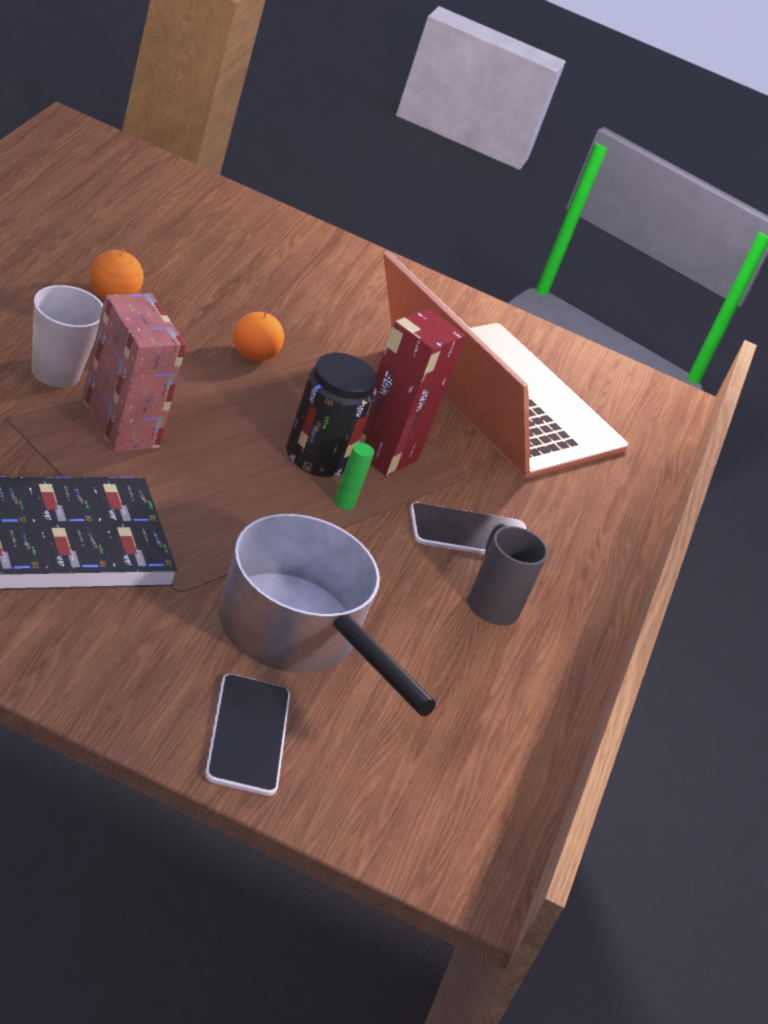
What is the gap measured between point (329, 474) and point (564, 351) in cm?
59.6

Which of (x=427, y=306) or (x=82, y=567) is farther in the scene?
(x=427, y=306)

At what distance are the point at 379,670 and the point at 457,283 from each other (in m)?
1.05

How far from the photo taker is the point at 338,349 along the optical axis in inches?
97.81

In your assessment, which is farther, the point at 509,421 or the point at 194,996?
the point at 194,996

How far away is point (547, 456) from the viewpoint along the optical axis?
2408mm

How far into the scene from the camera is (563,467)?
2.41 meters

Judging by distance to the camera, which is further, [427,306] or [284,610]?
[427,306]

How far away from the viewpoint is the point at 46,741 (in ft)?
5.87

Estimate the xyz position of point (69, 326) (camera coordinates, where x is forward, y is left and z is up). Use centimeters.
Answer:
(214.8, 39.5, 23.3)

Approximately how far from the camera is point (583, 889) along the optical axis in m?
3.03

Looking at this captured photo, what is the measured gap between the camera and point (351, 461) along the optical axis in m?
2.16

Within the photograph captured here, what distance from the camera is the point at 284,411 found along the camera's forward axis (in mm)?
2325

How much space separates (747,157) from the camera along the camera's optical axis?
226.98 inches

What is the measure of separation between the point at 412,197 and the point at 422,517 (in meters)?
2.77

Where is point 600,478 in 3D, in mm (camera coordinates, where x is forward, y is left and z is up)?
(2426, -307, 48)

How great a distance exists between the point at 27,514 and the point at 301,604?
13.25 inches
